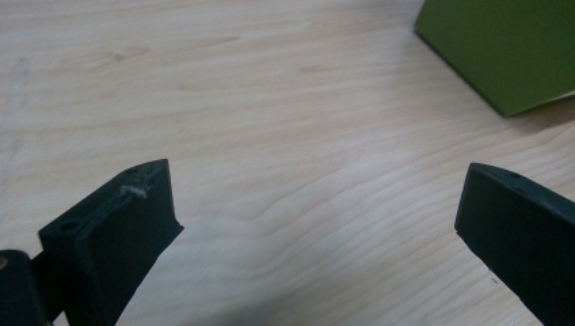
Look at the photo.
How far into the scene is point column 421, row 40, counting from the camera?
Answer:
26.8 centimeters.
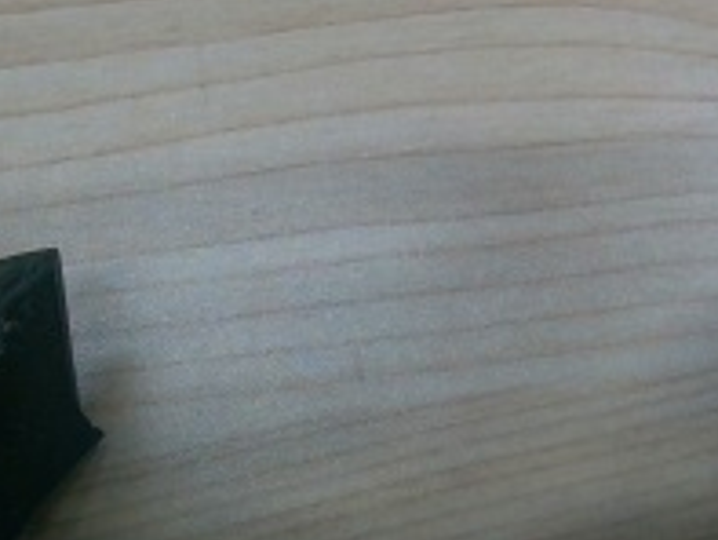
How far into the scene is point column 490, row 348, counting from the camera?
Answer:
10.3 centimeters.
